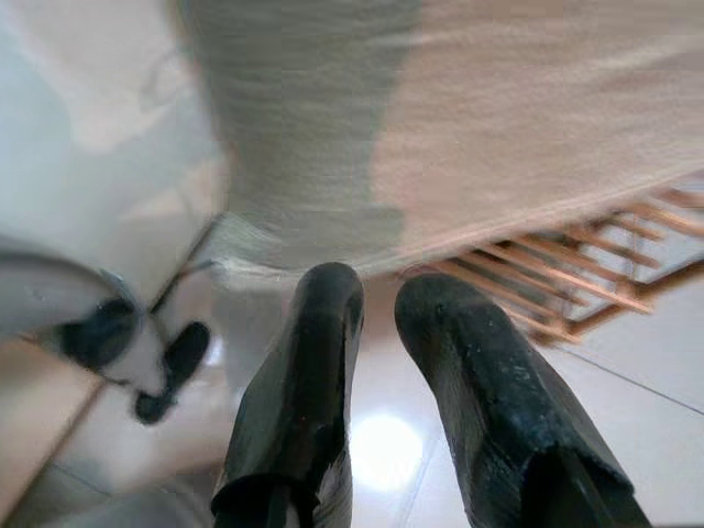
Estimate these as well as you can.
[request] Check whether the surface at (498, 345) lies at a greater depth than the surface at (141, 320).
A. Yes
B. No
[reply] B.
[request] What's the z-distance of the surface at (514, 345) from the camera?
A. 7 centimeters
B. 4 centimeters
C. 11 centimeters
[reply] A.
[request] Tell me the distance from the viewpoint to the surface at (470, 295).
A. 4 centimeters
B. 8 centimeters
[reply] B.
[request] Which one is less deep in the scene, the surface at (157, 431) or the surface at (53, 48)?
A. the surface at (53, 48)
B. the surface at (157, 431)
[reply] A.
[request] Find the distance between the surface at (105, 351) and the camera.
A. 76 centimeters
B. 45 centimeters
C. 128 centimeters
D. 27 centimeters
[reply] B.
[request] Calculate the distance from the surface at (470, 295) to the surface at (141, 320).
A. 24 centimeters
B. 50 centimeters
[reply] B.
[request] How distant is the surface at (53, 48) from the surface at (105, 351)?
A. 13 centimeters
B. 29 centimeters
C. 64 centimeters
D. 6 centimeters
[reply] B.
